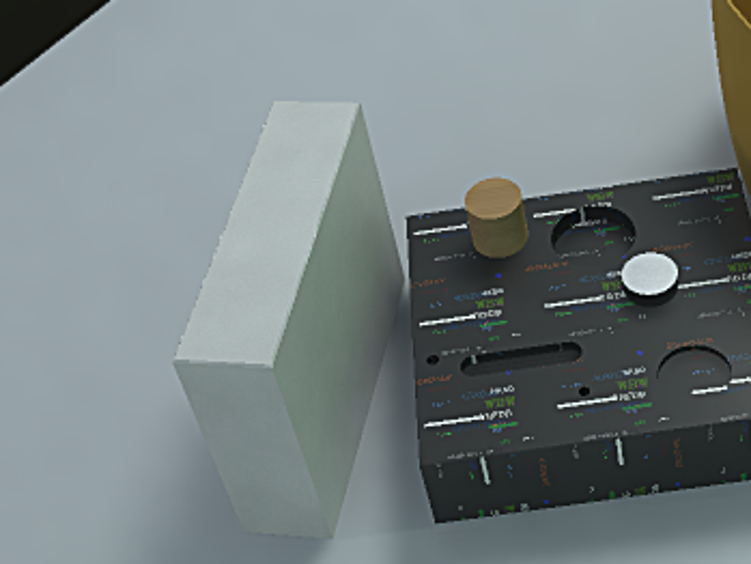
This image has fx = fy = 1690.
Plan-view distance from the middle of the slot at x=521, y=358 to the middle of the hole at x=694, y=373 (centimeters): 6.7cm
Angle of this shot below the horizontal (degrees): 46°
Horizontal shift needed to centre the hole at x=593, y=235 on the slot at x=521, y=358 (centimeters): 6.9cm
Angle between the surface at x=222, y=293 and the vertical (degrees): 90°
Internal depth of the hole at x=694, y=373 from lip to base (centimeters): 0.3cm
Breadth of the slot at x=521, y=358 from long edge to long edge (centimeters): 1.0cm
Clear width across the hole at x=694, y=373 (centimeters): 2.8cm
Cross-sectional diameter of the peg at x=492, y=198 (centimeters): 2.3cm
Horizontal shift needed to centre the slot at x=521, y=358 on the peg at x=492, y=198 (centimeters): 6.6cm
